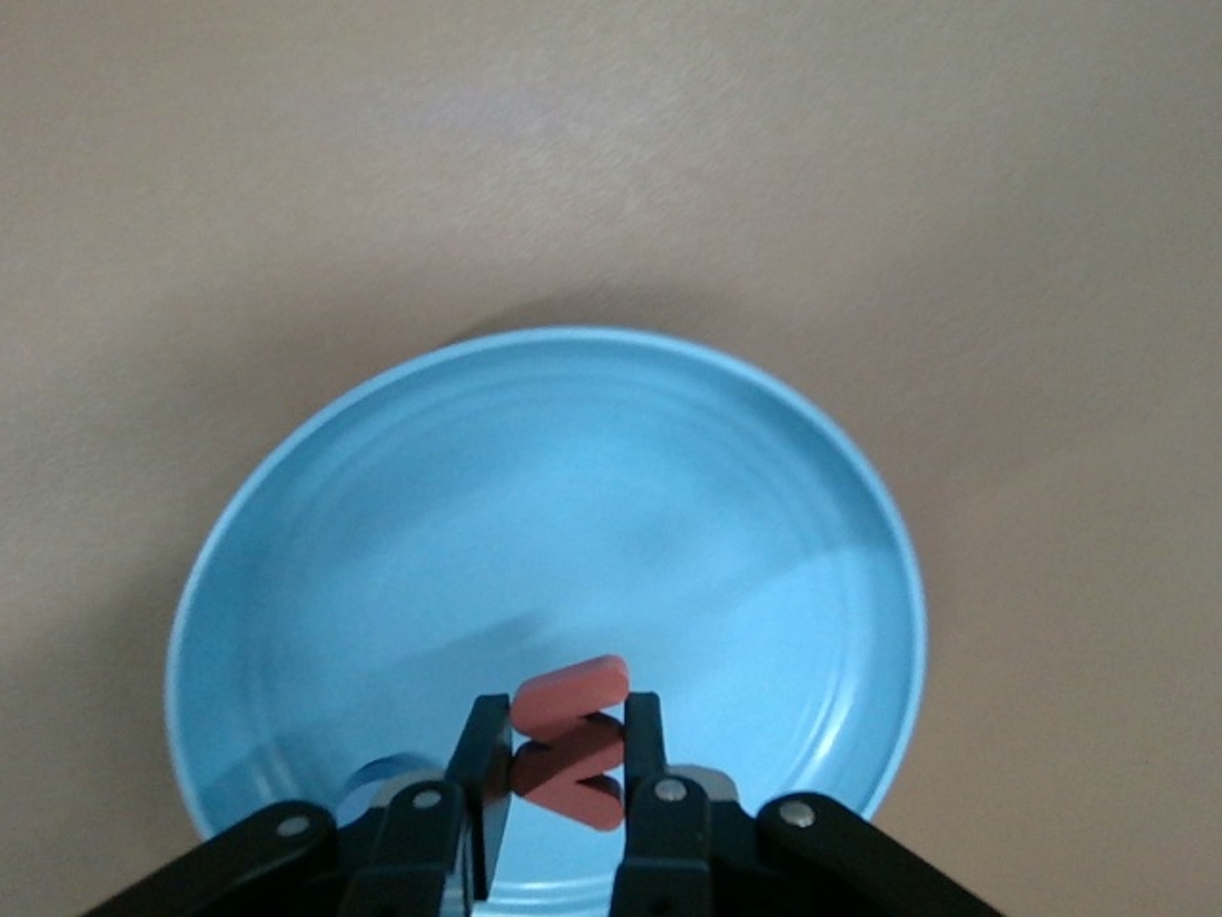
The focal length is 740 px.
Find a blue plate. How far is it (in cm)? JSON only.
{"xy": [524, 505], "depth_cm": 19.9}
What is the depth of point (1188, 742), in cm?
26.4
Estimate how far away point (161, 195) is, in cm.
17.1
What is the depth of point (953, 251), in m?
0.204
